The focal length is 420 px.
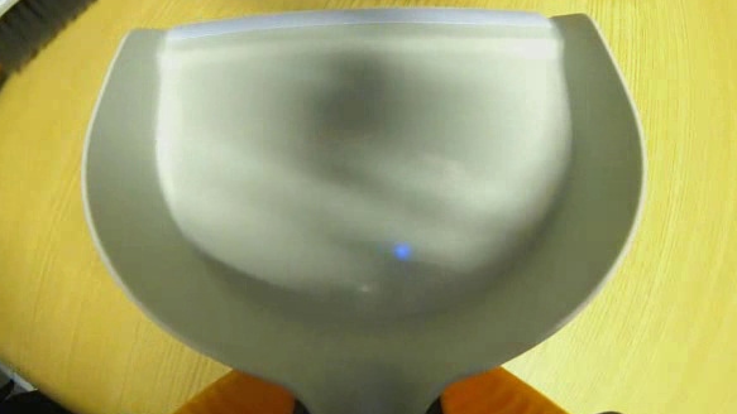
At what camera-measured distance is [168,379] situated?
0.650 feet

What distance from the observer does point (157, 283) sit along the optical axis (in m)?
0.123

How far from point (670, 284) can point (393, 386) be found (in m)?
0.214

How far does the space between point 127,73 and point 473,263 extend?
169 millimetres

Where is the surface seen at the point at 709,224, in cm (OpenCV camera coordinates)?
(23.9, 2.3, 21.0)

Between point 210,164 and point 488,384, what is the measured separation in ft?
0.457

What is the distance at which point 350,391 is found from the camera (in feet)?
0.362

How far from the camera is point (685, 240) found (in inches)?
8.32

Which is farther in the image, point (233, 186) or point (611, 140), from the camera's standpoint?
point (233, 186)

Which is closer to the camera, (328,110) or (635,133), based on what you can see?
(635,133)

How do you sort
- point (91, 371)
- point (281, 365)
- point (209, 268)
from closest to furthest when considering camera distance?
point (281, 365) → point (209, 268) → point (91, 371)

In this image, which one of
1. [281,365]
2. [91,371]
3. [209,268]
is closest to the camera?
[281,365]

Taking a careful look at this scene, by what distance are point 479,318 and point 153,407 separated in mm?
205

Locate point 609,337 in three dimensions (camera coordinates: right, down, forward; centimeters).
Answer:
(14.7, 9.7, 20.7)

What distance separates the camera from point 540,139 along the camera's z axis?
0.512ft

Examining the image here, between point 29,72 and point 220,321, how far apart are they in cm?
26.5

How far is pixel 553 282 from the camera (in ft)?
0.425

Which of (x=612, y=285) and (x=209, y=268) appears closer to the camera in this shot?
(x=209, y=268)

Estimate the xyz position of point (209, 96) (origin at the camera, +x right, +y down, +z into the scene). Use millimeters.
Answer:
(-70, -53, 161)

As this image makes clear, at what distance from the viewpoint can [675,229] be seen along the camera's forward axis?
213 millimetres

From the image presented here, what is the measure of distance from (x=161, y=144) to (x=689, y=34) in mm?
378

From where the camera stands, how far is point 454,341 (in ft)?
0.420

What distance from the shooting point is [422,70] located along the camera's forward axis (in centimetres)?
15.9
